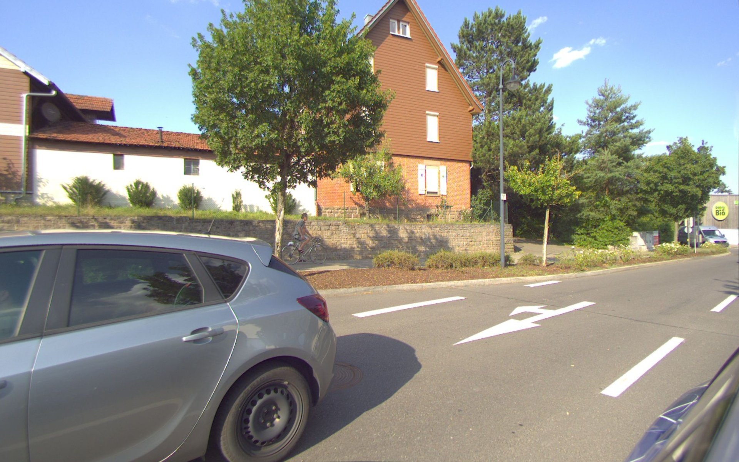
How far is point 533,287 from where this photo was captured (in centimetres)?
993

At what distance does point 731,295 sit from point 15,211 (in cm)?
2079

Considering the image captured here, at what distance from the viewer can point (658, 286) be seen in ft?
34.4

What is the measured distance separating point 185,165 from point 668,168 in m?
27.5

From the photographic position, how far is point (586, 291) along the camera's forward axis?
9.38 metres

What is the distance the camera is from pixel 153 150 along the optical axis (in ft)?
56.4

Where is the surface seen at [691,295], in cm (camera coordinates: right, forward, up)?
(772, 901, -156)

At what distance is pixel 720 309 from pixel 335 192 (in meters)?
15.7

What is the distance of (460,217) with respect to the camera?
23470mm

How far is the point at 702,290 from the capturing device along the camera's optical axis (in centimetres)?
979

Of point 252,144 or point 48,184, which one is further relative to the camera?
point 48,184

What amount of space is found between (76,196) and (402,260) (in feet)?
43.5

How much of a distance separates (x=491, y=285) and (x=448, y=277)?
113cm

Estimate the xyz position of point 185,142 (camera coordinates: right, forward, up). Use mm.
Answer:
(-8544, 18221, 3876)

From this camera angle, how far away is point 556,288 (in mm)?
9826

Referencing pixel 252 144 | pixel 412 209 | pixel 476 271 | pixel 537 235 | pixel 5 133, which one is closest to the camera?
pixel 252 144

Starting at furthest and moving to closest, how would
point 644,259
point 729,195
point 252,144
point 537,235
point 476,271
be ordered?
point 729,195 > point 537,235 > point 644,259 > point 476,271 > point 252,144

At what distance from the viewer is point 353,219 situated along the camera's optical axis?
17.9 metres

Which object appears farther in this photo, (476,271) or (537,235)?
(537,235)

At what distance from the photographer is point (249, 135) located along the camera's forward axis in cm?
856

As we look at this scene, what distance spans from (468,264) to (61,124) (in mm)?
19094

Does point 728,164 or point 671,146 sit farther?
point 671,146

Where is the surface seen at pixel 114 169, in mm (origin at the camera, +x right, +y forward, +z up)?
(-10825, 16550, 2363)
